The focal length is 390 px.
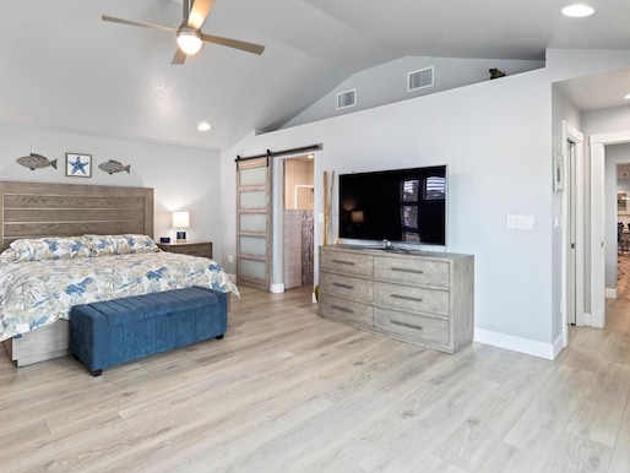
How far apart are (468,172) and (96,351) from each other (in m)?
3.70

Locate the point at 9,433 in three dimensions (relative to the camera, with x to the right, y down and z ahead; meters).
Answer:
(-1.78, 1.14, 2.21)

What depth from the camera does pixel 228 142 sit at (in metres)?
6.62

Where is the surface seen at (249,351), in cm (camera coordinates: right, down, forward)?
(-62, 105, 363)

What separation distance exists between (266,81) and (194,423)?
4.13m

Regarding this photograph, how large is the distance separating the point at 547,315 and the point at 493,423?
1493mm

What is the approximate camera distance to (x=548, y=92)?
3.50 meters

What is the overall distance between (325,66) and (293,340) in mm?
3486

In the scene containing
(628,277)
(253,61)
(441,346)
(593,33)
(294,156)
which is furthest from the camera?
(628,277)

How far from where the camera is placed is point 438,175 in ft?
12.9

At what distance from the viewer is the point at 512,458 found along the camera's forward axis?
7.21 ft

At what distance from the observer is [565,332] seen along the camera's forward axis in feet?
13.0

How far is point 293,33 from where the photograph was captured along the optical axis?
3.86 m

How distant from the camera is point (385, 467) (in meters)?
2.08

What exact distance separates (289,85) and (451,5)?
2.81 meters

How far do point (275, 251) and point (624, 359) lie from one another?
4.20m

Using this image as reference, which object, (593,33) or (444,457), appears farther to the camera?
(593,33)

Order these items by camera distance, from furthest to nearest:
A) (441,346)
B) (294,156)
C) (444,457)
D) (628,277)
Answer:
1. (628,277)
2. (294,156)
3. (441,346)
4. (444,457)

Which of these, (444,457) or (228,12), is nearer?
(444,457)

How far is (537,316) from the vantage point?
367 cm

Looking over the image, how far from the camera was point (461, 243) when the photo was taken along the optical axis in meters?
4.09

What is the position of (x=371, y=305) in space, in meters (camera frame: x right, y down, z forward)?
(0.58, 0.71, 4.18)
